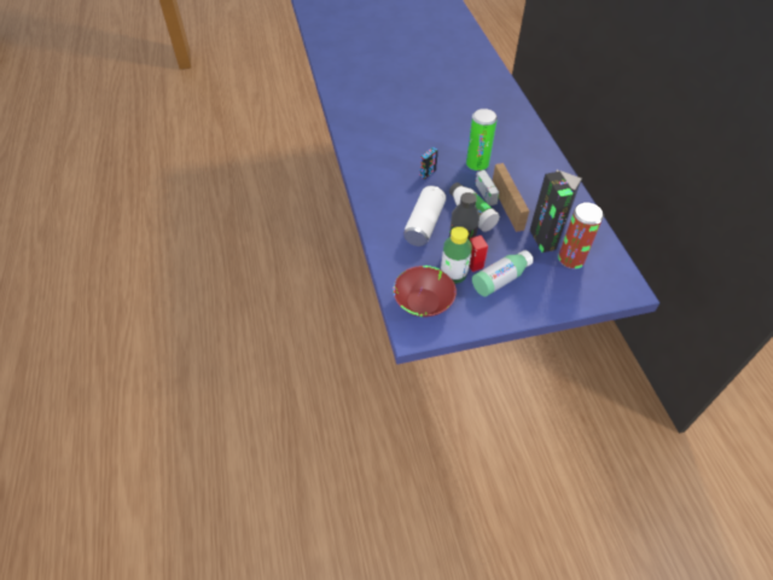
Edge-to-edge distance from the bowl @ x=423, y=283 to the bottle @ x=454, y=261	1 centimeter
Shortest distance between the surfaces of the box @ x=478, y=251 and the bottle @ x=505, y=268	2 centimeters
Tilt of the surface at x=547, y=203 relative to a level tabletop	90°
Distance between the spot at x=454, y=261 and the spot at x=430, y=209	16 centimeters
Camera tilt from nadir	38°
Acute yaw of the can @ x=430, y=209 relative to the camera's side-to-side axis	71°
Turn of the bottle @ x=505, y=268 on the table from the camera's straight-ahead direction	54°
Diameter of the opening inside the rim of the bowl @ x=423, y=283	11 centimeters
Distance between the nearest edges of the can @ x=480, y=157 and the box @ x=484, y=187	3 centimeters
